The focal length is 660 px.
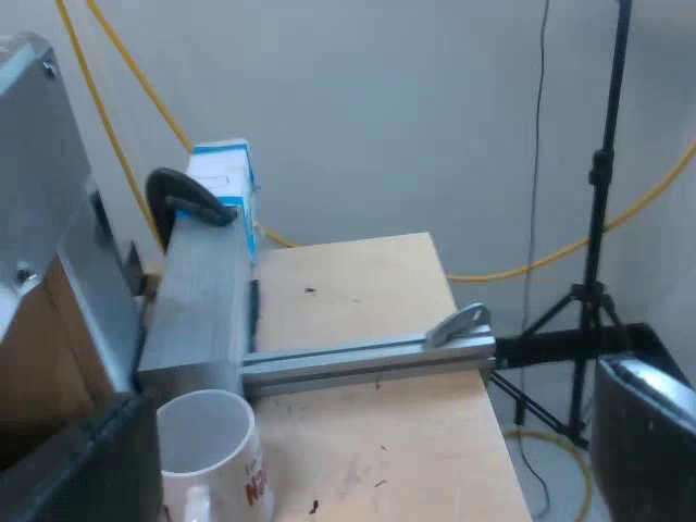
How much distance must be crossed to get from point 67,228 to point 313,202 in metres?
0.835

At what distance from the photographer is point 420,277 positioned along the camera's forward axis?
0.775 m

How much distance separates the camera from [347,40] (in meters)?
1.118

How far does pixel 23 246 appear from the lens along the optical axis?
394mm

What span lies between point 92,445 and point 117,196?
1.212m

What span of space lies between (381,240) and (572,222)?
63.4 cm

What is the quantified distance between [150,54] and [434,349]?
30.30 inches

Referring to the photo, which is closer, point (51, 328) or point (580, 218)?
point (51, 328)

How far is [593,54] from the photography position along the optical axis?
115.6 centimetres

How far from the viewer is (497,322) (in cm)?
147.8

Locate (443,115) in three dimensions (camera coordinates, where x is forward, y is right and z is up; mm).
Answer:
(1202, 154, 284)

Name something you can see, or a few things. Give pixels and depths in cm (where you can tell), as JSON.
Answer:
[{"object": "aluminium rail", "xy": [359, 359], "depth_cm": 62.4}, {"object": "black clamp", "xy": [185, 196], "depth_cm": 75.0}, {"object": "tripod", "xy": [593, 283], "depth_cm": 125.6}, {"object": "white mug", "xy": [212, 457]}, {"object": "blue-white box", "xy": [223, 179], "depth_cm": 81.8}]

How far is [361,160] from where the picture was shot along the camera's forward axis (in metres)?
1.241

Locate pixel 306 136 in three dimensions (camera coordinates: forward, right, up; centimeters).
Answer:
(120.7, -9.4, 24.8)

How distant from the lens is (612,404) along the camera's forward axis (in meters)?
0.097

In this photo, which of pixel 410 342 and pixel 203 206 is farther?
pixel 203 206

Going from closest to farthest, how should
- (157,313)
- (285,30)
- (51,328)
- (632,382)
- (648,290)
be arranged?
(632,382) < (51,328) < (157,313) < (285,30) < (648,290)

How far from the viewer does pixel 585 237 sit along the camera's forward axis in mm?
1359
